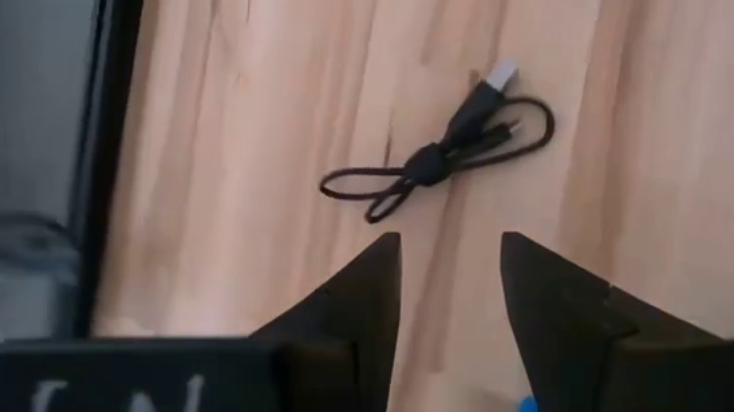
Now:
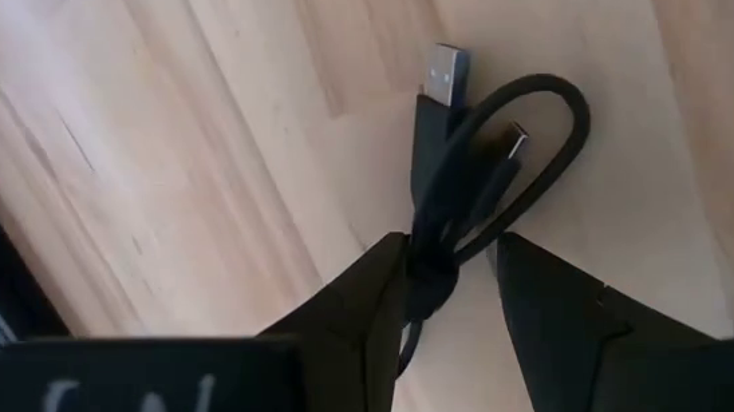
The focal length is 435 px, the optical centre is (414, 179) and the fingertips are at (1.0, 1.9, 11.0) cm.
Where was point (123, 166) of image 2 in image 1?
[271, 31]
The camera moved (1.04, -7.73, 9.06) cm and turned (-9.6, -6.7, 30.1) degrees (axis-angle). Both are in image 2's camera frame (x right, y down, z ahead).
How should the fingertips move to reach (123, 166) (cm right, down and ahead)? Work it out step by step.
Match in image 1: (271, 31)
Lens distortion: small
Corrected for the turn = (271, 31) rotated by (9.6, 6.7, -30.1) degrees = (243, 39)
Disparity in y = 39 - 166 = -127 px
Pixels from centre = 39 - 179 = -140 px
Depth = (focal length · move down - pixels from centre · move ahead) / disparity = (435 · (-7.73) - (-140) · 9.06) / (-127) = (-3362.55 - (-1268.4)) / (-127) = -2094.15 / (-127) = 16.5 cm
Right of the camera ≈ -11.2 cm
Down from the camera ≈ -0.5 cm
Offset = (right, down, depth) - fingertips = (-11.2, -0.5, 16.5) - (1.0, 1.9, 11.0) = (-12.2, -2.4, 5.5) cm
Between the fingers? no
